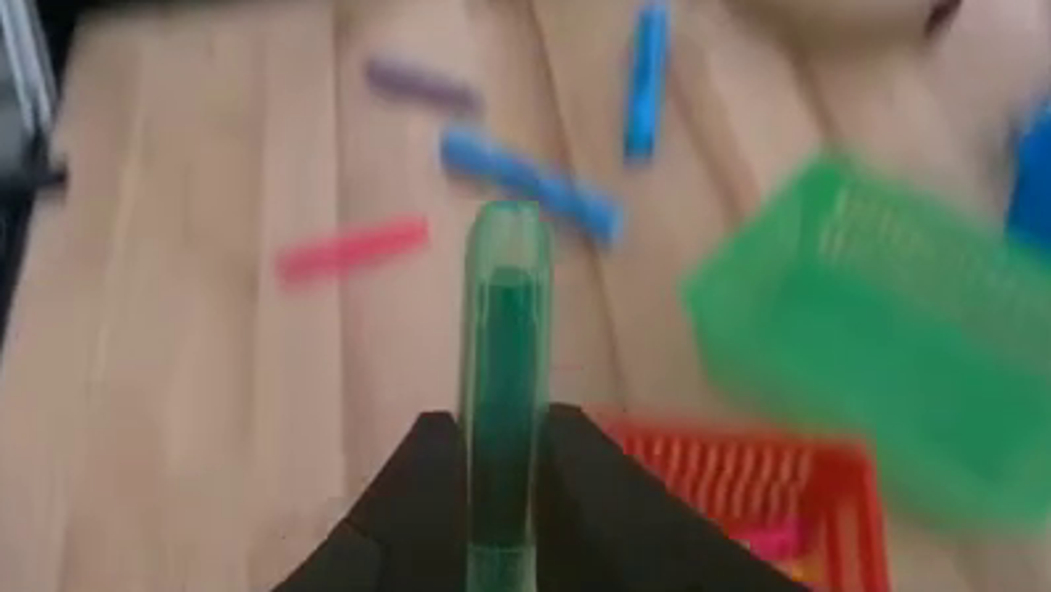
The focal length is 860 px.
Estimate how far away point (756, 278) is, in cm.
39.6
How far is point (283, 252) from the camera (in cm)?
48.7
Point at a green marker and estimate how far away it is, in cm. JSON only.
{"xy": [508, 260], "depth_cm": 9.6}
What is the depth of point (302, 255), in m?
0.48
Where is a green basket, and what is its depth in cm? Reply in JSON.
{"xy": [896, 326], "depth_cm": 40.0}
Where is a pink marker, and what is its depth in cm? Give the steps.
Position in the image: (339, 255)
Opposite edges: (277, 270), (425, 229)
Size in the image = √((425 - 277)² + (270 - 229)²) = 154 px
Real size ≈ 8.6 cm
Depth = focal length · real size / size in the image = 860 · 8.6 / 154 = 48.0 cm
